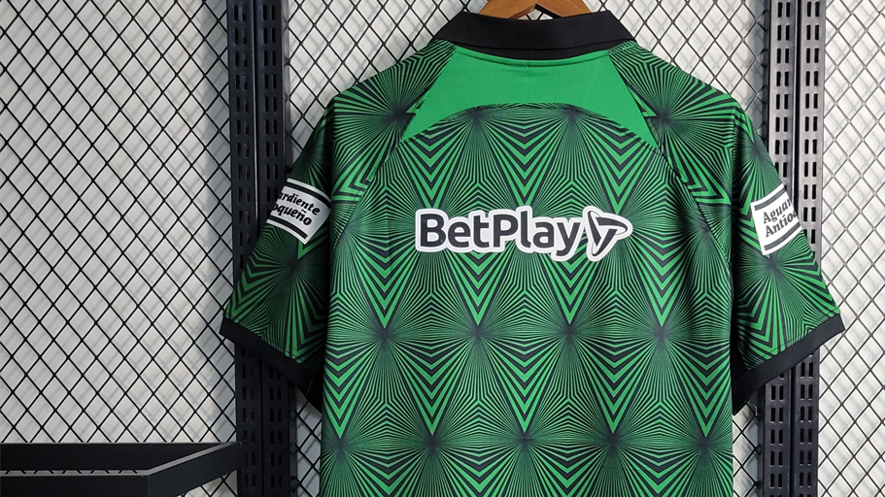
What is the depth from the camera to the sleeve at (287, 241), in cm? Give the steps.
Edge pixels: (331, 103), (309, 399)
True size across the view ~ 31.8 cm
Size in the image = sqrt((331 - 309)**2 + (399 - 103)**2) = 297 px
Focal length ~ 1050 px
Depth = focal length * true size / size in the image = 1050 * 31.8 / 297 = 112.4 cm
